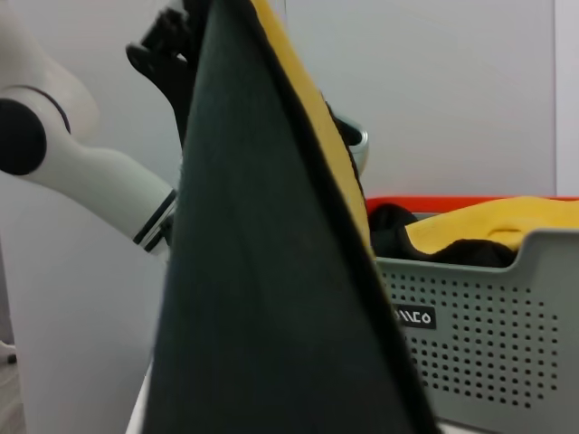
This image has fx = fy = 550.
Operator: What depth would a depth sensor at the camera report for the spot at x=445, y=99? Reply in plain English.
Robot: In camera coordinates, the spot at x=445, y=99 has a depth of 783 mm.
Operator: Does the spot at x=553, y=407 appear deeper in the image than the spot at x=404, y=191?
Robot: No.
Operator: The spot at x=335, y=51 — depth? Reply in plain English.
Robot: Along the camera's viewing axis, the spot at x=335, y=51 is 754 mm out.
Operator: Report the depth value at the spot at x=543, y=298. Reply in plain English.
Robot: The spot at x=543, y=298 has a depth from the camera of 449 mm.
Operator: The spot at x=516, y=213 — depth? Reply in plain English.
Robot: Looking through the camera, the spot at x=516, y=213 is about 611 mm away.
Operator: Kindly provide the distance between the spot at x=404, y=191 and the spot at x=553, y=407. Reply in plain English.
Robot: The straight-line distance between the spot at x=404, y=191 and the spot at x=553, y=407 is 390 mm.
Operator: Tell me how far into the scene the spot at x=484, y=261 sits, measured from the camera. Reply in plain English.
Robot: The spot at x=484, y=261 has a depth from the camera of 476 mm.
